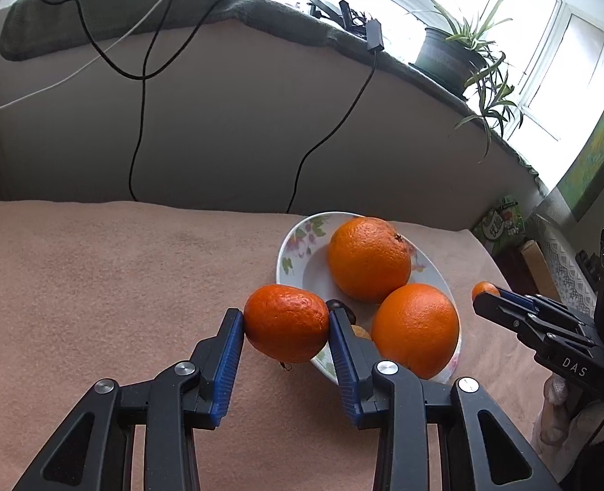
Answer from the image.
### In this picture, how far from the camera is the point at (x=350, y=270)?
201 mm

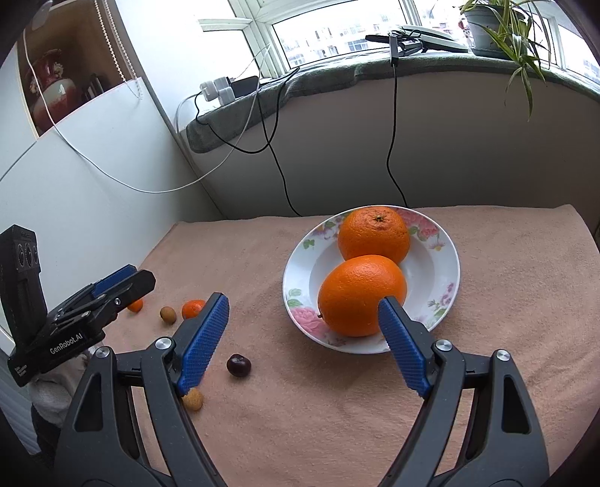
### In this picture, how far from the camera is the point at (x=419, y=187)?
399 mm

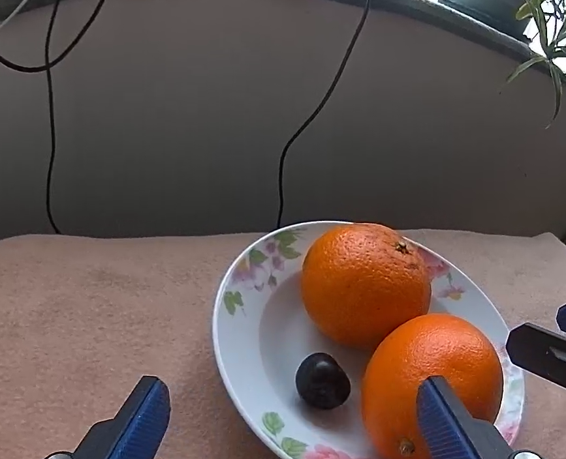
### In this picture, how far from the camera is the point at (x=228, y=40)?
320 mm

